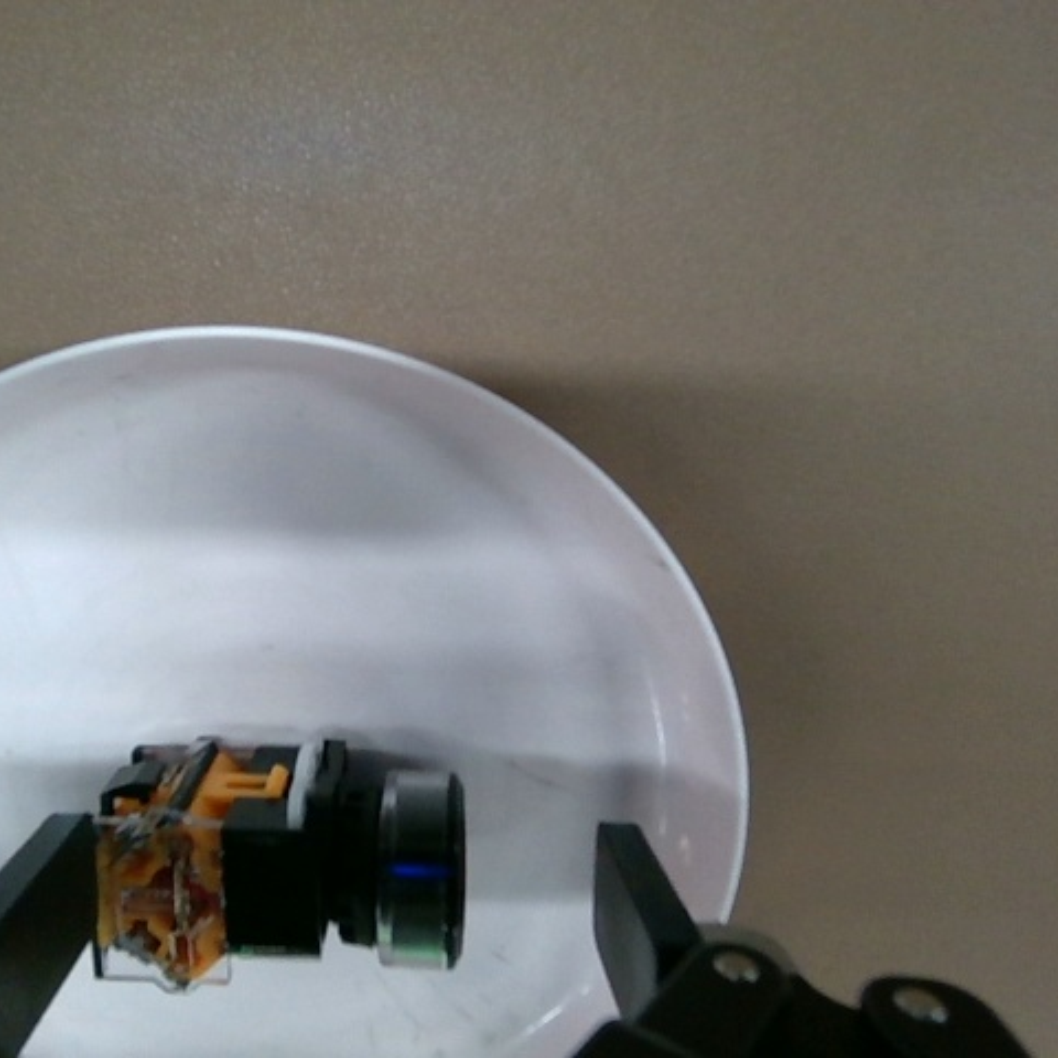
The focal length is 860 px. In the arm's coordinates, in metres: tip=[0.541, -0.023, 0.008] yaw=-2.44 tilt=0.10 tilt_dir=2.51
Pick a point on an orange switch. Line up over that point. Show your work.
Orange switch: at (276, 856)
Going straight down, the gripper lands at: (352, 842)
Offset right in the picture: about -0.012 m
Offset up in the picture: about 0.009 m
Picture right, in the arm's axes = (cos(yaw), sin(yaw)) = (cos(-2.44), sin(-2.44)) = (-0.764, -0.645)
Picture up, in the arm's axes = (-sin(yaw), cos(yaw)) = (0.645, -0.764)
Move = offset right * picture right + offset up * picture up = -0.012 * (-0.764, -0.645) + 0.009 * (0.645, -0.764) = (0.015, 0.001) m
Target = tip + move = (0.541, -0.023) + (0.015, 0.001) = (0.556, -0.022) m
Distance to move = sqrt(0.015^2 + 0.001^2) = 0.015 m
Lined up before the move (within 0.02 m)? 0.015 < 0.02, so yes
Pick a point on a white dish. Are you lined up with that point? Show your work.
White dish: at (230, 554)
Going straight down, the gripper lands at: (352, 842)
Offset right in the picture: about -0.022 m
Offset up in the picture: about 0.056 m
Picture right, in the arm's axes = (cos(yaw), sin(yaw)) = (cos(-2.44), sin(-2.44)) = (-0.764, -0.645)
Picture up, in the arm's axes = (-sin(yaw), cos(yaw)) = (0.645, -0.764)
Move = offset right * picture right + offset up * picture up = -0.022 * (-0.764, -0.645) + 0.056 * (0.645, -0.764) = (0.053, -0.029) m
Target = tip + move = (0.541, -0.023) + (0.053, -0.029) = (0.594, -0.052) m
Distance to move = sqrt(0.053^2 + (-0.029)^2) = 0.060 m
Lined up (within 0.02 m)? 0.060 >= 0.02, so no
